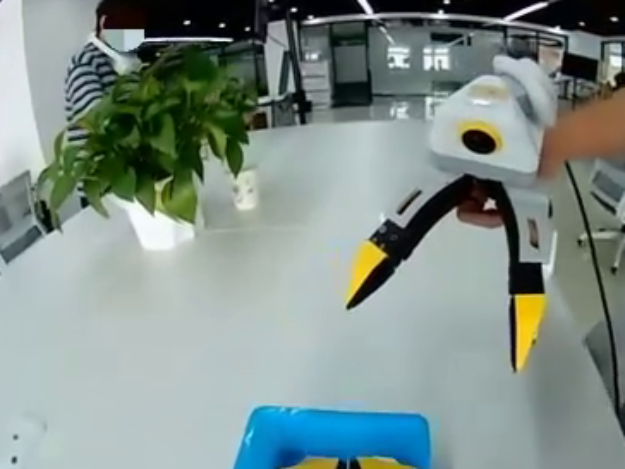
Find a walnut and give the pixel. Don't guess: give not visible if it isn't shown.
not visible
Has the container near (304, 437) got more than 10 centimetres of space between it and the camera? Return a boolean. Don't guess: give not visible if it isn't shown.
true
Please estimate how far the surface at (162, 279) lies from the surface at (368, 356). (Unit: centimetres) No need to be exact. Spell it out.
thirty-five centimetres
